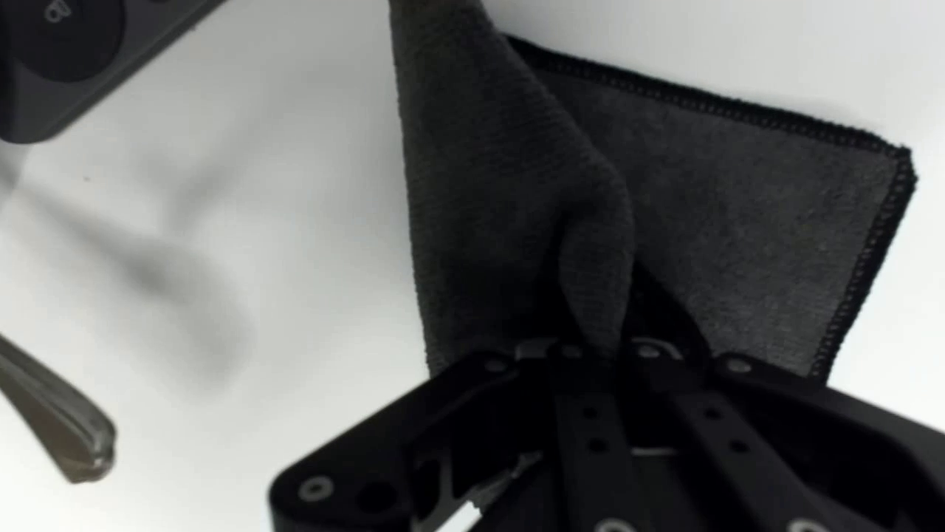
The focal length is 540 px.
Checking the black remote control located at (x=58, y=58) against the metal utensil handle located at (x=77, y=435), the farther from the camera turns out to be the black remote control.
